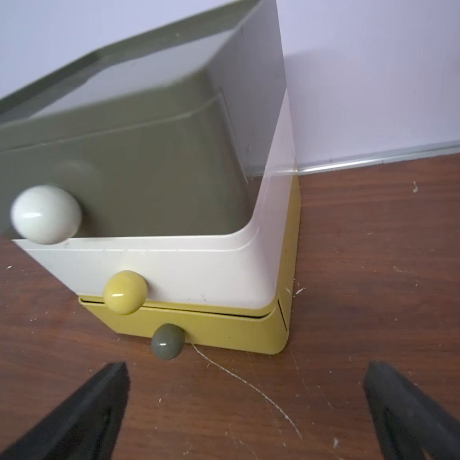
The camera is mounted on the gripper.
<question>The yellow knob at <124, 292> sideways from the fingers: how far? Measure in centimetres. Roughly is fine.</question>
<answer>left by 8 cm</answer>
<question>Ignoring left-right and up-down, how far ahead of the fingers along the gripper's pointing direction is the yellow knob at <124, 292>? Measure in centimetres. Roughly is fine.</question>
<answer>approx. 8 cm</answer>
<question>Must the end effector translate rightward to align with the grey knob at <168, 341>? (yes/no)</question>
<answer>no</answer>
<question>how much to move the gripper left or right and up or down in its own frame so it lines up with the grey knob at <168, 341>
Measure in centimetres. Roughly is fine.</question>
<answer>left by 6 cm, down by 9 cm</answer>
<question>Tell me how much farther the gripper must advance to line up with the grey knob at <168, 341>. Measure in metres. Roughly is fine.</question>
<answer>approx. 0.10 m</answer>
